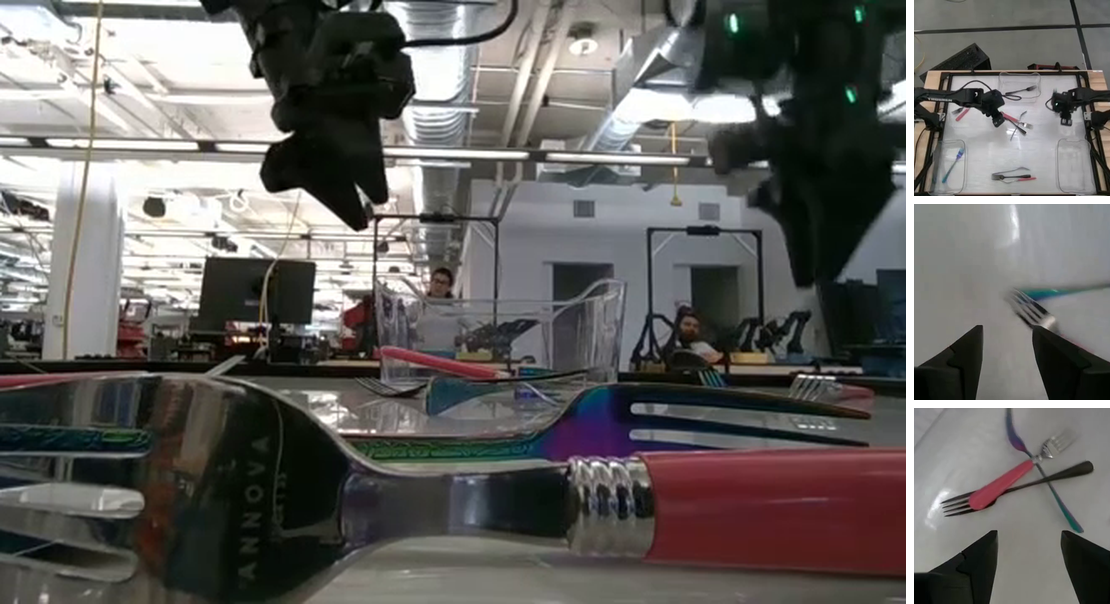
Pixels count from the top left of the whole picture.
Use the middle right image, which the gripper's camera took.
(1) Along the approach axis only, how far from the fingertips to the blue-green handle @ [1071, 290]?
Solution: Around 9.9 centimetres to go.
(2) To grab the blue-green handle @ [1071, 290], do I steer left or right?
Solution: My answer: right.
